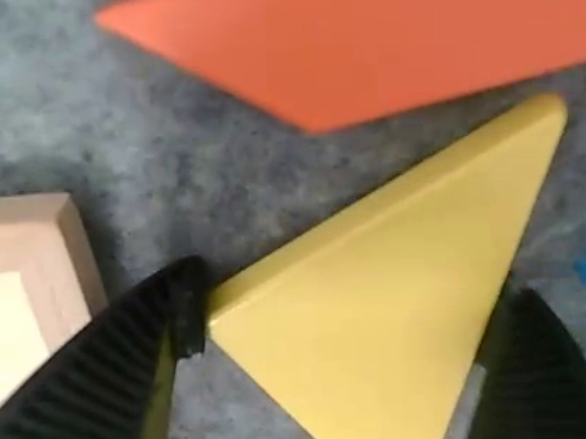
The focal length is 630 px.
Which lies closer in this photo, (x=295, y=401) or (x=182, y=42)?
(x=182, y=42)

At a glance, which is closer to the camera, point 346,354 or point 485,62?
point 485,62

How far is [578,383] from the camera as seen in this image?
0.306ft

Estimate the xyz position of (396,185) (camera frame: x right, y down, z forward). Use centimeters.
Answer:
(1.7, -0.5, 10.2)

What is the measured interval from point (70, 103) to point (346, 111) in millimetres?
44

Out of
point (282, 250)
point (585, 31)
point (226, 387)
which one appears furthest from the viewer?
point (226, 387)

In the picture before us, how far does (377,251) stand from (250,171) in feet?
0.082

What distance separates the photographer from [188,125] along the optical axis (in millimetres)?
101

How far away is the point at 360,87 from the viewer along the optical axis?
0.290 ft

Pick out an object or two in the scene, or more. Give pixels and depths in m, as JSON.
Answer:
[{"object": "orange parallelogram", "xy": [377, 11], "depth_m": 0.083}, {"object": "yellow triangle", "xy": [377, 363], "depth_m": 0.121}]

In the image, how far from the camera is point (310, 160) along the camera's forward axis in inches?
4.11

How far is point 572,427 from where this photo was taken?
8.7 centimetres

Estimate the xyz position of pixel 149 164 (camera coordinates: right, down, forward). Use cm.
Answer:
(-2.4, -0.9, 10.5)

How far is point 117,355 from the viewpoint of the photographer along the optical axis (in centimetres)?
9.5

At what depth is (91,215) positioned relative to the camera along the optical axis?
111mm

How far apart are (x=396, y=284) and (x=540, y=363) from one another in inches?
0.98

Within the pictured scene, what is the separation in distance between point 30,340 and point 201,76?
0.063m

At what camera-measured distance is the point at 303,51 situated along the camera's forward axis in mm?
86
